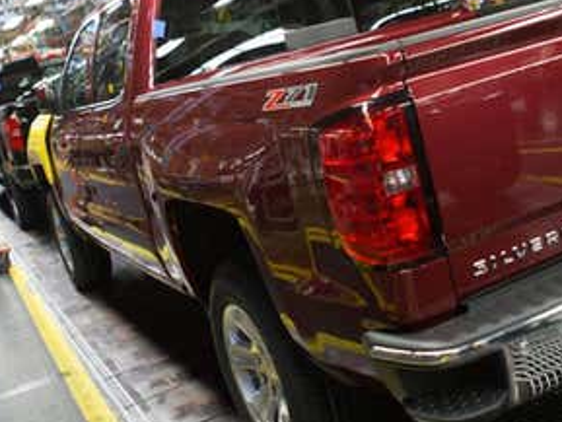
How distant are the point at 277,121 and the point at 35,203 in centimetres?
862

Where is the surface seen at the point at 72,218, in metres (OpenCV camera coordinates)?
(-1.50, 0.05, 6.03)

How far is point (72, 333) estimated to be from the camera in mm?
5874

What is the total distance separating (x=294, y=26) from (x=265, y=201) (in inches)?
64.9

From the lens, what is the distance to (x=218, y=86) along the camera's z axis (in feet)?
9.65

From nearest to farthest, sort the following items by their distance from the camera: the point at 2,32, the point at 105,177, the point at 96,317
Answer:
the point at 105,177 → the point at 96,317 → the point at 2,32

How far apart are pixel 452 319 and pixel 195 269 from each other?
1.64 meters

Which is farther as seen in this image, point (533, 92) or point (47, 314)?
point (47, 314)

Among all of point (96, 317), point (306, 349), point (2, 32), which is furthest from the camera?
point (2, 32)

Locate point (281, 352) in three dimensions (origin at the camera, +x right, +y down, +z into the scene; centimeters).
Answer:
(0, 49, 291)

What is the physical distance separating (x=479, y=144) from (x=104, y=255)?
4997mm

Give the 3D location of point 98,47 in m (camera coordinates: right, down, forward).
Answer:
(-1.03, -0.93, 4.67)

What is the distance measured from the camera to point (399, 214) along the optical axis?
2136mm

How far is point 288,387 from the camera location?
293cm

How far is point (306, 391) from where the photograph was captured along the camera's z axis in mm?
2899

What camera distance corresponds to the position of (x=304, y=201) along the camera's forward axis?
2366mm

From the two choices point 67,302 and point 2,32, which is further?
point 2,32

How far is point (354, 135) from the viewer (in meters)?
2.12

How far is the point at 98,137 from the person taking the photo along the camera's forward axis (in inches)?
181

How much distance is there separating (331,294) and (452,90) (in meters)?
0.69

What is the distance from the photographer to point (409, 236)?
2147 millimetres

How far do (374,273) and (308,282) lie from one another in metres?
0.35

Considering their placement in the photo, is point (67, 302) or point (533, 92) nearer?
point (533, 92)
